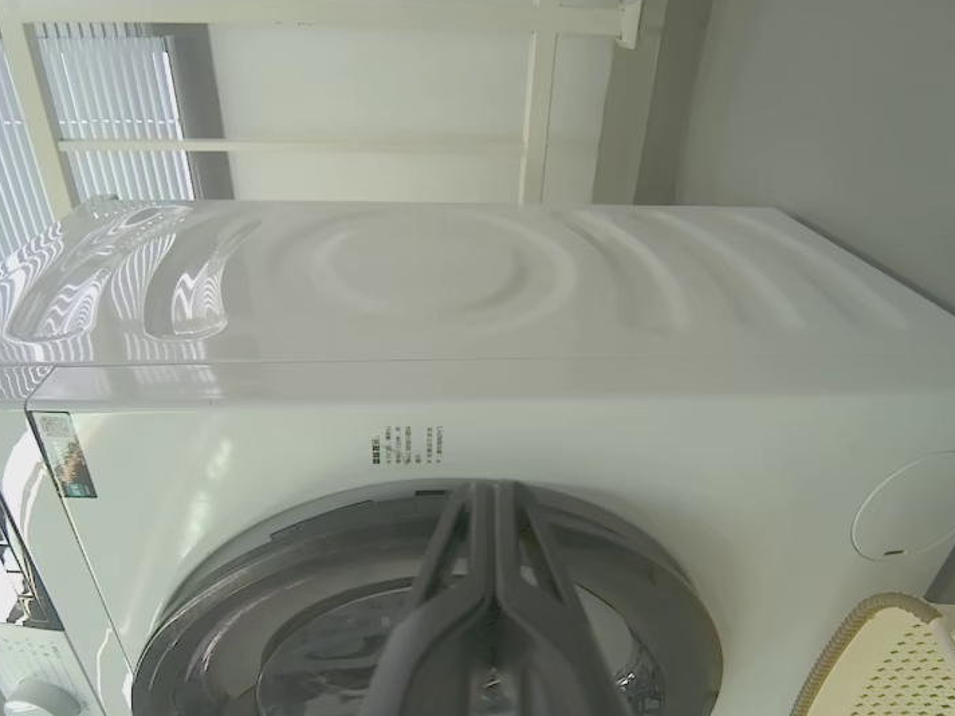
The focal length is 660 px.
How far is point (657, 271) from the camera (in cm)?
62.2
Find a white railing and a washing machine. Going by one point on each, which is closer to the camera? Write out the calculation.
White railing: pixel (550, 20), depth: about 114.5 cm
Washing machine: pixel (175, 429), depth: about 41.0 cm
Comparison: 41.0 < 114.5
Answer: washing machine
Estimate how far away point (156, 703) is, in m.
0.489
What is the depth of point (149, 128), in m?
1.288
